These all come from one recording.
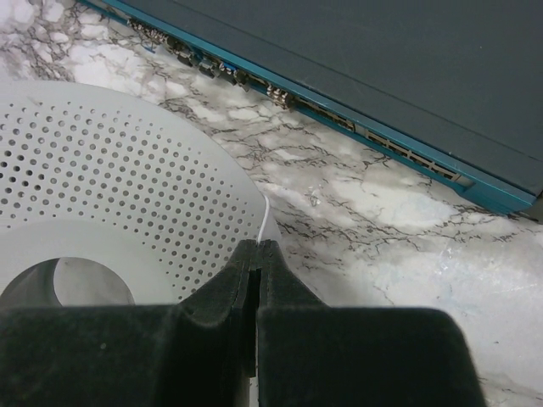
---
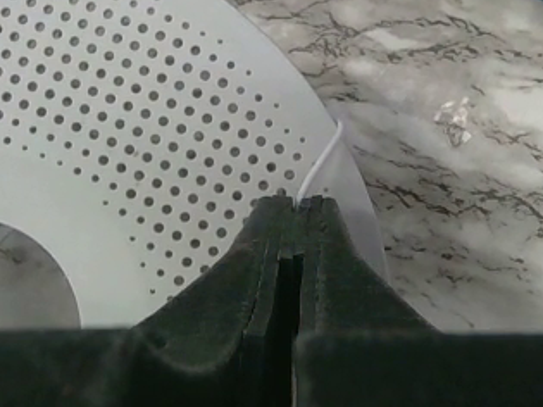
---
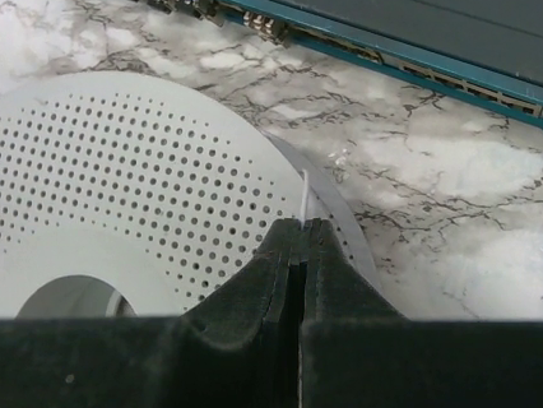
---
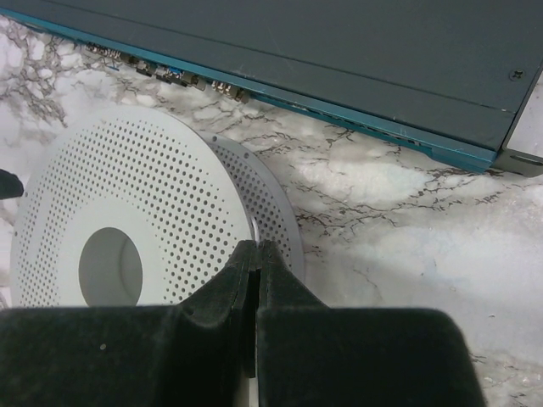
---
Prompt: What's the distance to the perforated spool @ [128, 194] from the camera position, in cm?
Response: 18.7 cm

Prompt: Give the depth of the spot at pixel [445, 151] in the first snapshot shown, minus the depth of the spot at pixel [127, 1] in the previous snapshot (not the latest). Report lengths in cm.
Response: -11.3 cm

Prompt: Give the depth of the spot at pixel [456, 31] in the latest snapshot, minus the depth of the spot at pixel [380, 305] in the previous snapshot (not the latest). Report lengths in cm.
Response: 5.7 cm

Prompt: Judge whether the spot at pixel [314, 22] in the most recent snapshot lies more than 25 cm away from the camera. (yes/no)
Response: No

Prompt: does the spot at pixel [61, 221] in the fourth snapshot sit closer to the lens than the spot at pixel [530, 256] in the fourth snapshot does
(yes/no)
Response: No

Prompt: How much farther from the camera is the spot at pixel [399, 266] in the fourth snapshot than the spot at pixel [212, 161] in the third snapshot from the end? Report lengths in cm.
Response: 2.8 cm

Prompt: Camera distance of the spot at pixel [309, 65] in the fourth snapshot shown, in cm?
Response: 16.9 cm

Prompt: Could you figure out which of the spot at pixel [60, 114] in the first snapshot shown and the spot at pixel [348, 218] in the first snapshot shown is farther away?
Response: The spot at pixel [348, 218] in the first snapshot shown

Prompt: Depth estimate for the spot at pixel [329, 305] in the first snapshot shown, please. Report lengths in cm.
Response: 21.5 cm

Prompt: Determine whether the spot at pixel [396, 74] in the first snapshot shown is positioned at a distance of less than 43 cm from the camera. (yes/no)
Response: Yes

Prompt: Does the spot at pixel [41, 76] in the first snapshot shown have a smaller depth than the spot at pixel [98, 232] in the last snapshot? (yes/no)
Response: No

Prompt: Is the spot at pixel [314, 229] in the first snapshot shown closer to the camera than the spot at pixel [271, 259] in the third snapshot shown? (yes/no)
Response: No

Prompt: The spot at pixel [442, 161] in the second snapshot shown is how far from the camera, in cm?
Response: 21.3 cm

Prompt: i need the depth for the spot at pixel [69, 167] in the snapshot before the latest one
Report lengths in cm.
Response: 18.4 cm

